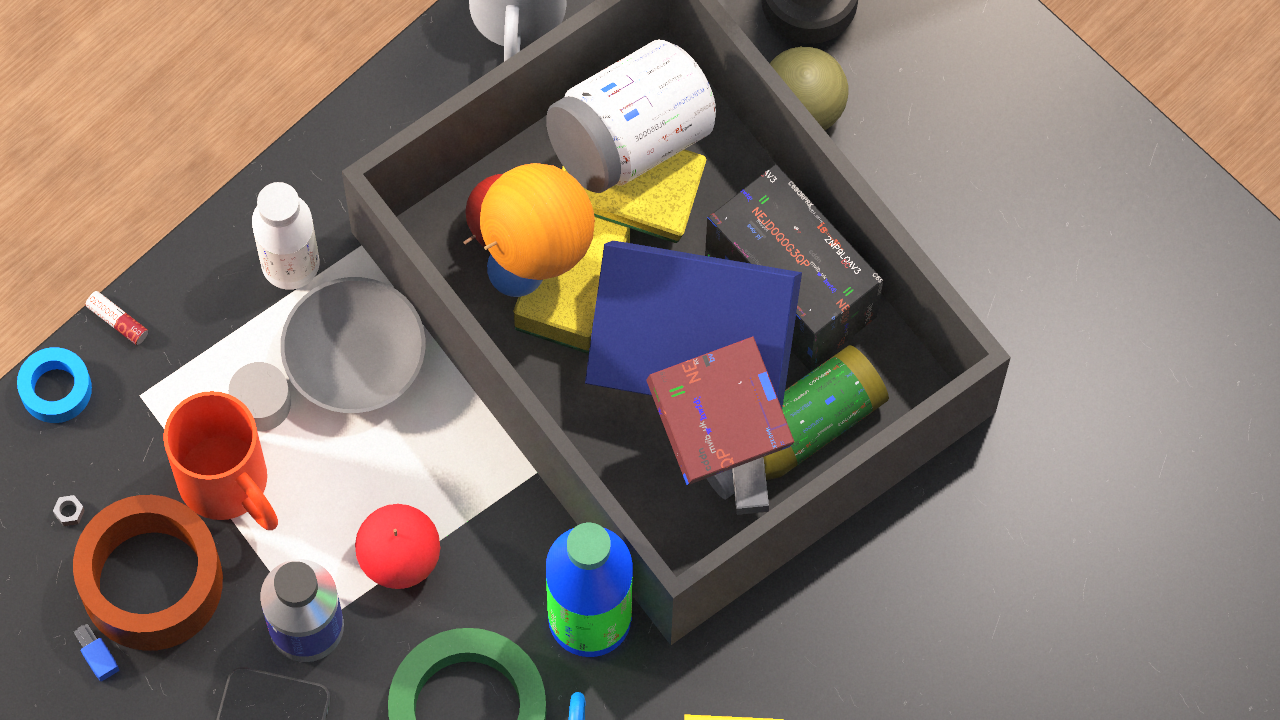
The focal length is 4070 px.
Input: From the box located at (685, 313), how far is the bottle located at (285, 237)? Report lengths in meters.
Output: 0.30 metres
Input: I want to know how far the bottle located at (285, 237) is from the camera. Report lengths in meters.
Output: 2.95 metres
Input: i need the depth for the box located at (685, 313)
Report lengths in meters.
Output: 2.93 metres
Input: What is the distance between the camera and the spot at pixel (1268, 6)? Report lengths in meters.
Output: 4.07 metres
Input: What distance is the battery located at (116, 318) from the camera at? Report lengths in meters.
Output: 3.01 metres
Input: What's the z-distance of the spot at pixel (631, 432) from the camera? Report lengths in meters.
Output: 3.00 metres
